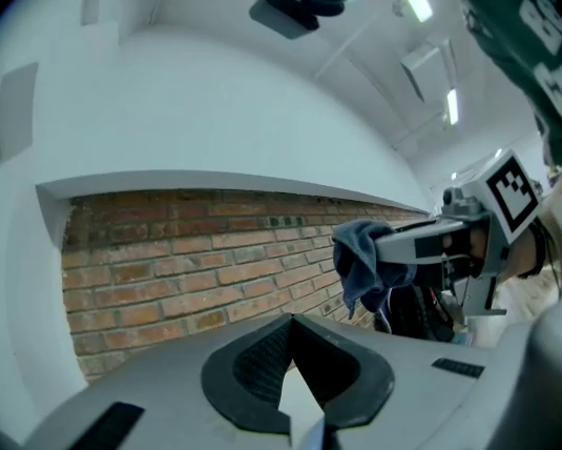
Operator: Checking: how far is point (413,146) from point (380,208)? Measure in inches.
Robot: 109.5 inches
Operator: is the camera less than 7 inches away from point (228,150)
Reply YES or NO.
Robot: NO
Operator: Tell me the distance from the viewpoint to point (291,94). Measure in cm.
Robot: 74.6 centimetres
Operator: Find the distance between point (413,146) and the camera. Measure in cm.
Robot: 255.8 centimetres
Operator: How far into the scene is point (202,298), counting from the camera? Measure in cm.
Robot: 35.5 centimetres
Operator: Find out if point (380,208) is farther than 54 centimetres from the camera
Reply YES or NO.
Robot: YES
